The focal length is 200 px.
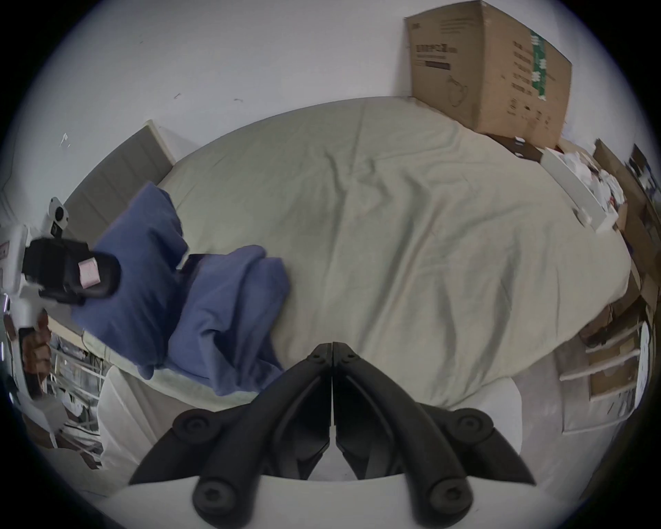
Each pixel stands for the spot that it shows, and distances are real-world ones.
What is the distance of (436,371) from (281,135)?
72.0 centimetres

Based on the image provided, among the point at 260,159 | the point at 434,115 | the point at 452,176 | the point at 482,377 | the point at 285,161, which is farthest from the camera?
the point at 434,115

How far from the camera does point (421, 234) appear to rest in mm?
229

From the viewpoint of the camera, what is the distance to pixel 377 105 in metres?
0.620

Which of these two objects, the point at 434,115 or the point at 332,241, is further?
the point at 434,115

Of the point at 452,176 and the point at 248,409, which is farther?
the point at 452,176

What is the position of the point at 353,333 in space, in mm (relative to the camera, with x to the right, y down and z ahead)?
(22, 67, 184)

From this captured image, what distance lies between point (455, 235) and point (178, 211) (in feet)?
2.051

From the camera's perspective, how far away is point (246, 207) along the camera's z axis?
0.336 meters

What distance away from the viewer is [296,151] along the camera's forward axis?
43.7 cm

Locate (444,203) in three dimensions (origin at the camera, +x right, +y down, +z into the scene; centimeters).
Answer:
(17.3, -9.3, 25.4)

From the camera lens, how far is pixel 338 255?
237mm

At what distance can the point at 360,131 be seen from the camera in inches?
17.62

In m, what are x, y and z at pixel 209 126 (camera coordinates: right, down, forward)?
(-0.698, -0.797, 0.802)

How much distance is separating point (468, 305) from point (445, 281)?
3.7cm

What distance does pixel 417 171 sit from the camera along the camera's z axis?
1.003 ft

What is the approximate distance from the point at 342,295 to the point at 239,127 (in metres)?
1.155

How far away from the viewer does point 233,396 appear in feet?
0.557

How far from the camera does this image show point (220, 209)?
0.357 m

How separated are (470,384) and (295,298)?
0.208 m

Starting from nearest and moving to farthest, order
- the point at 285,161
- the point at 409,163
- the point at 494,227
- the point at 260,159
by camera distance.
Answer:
1. the point at 494,227
2. the point at 409,163
3. the point at 285,161
4. the point at 260,159

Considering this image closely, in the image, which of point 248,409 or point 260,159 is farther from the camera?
point 260,159
